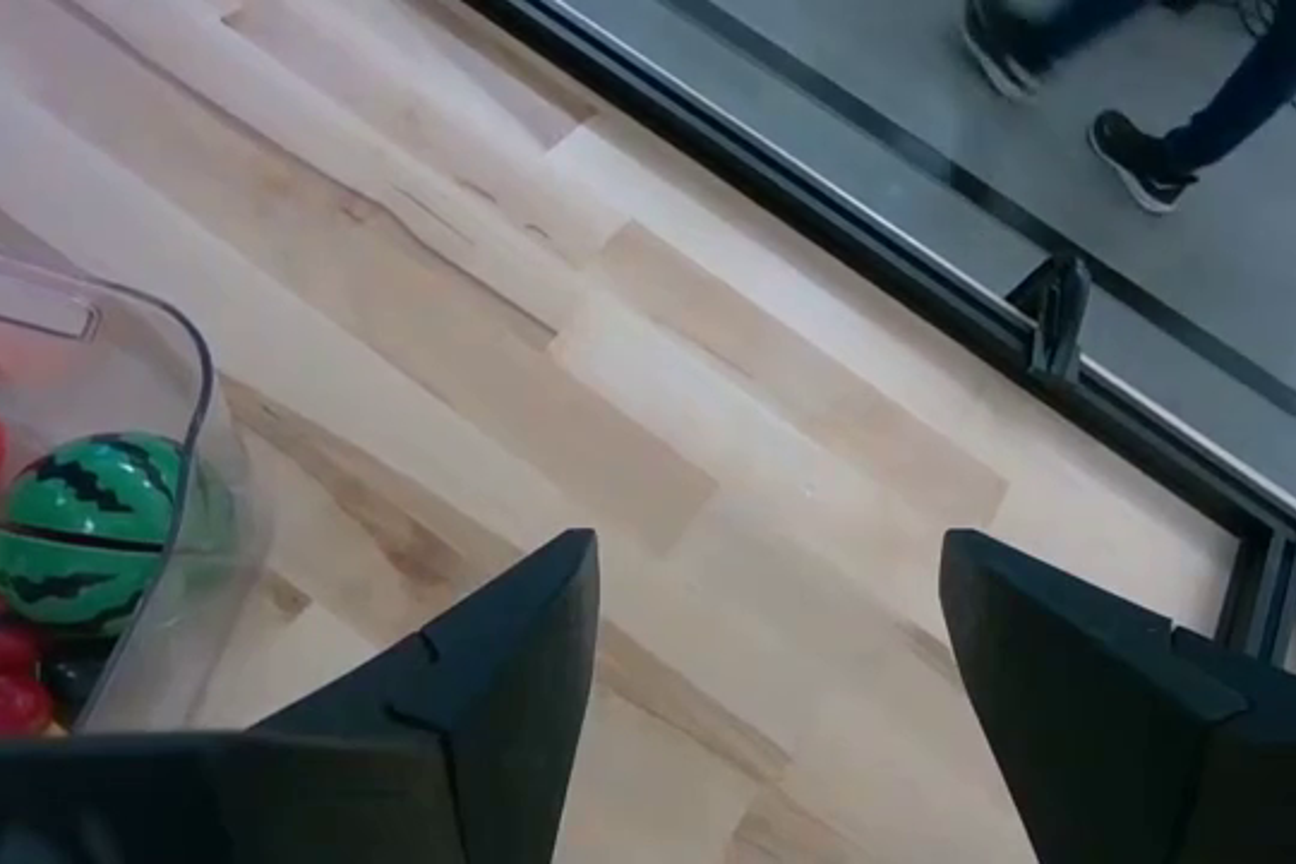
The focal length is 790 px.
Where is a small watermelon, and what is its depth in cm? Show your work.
Position in the image: (87, 507)
Opposite edges: (55, 625), (107, 435)
Apparent size = √((107 − 55)² + (625 − 435)²) = 197 px
True size ≈ 5.5 cm
Distance from the camera = focal length × true size ÷ apparent size = 790 × 5.5 ÷ 197 = 22.1 cm
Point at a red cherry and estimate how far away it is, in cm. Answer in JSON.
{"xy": [3, 706], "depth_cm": 21.7}
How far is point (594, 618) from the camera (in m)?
0.100
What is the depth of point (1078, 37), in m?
2.042
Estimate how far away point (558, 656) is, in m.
0.083
